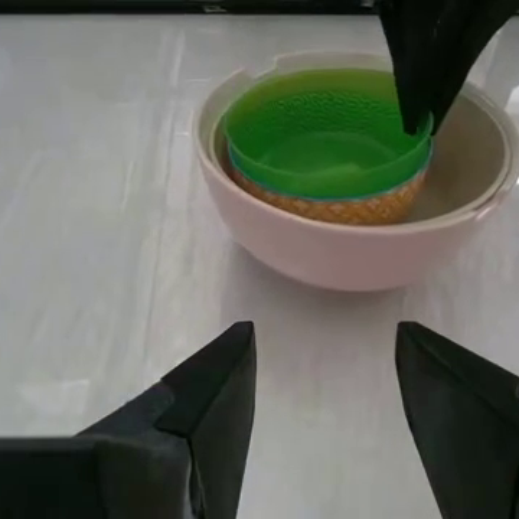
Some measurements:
Q1. Does the bright green bowl seen at (322, 144) lie closer than 30 cm to the tips of the claw?
A1. yes

Q2. Sideways, where's the large pinkish-cream bowl seen at (356, 258) compared to the fingertips? (Unit: cm)
A2. right: 2.7 cm

Q3. The large pinkish-cream bowl seen at (356, 258): still ahead of the fingertips after they advance 24 cm in the direction they face?
A3. no

